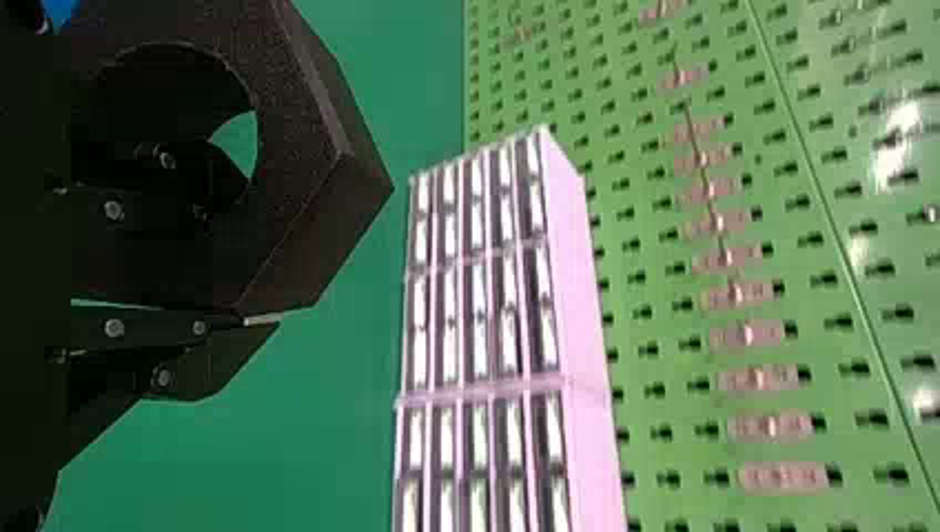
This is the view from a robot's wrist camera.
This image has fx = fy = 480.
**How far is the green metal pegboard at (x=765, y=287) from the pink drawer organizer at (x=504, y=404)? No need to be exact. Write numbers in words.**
Thirteen inches.

